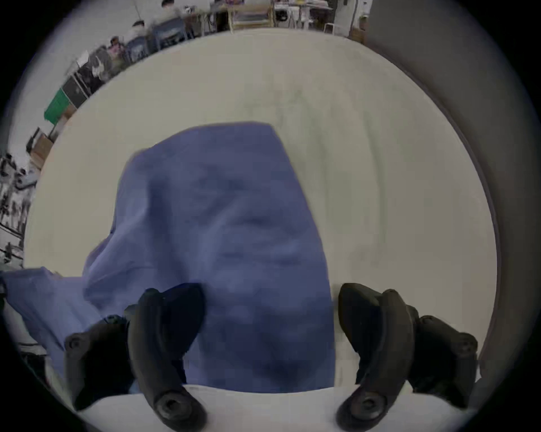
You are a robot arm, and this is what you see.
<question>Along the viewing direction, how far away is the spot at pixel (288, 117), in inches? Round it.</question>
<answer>around 5 inches</answer>
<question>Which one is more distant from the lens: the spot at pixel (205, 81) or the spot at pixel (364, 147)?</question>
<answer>the spot at pixel (205, 81)</answer>
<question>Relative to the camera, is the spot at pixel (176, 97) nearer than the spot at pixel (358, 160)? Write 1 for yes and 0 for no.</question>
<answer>0</answer>
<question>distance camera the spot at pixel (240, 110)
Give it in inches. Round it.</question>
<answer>around 5 inches</answer>
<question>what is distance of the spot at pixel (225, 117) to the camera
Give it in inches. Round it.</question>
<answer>around 5 inches</answer>
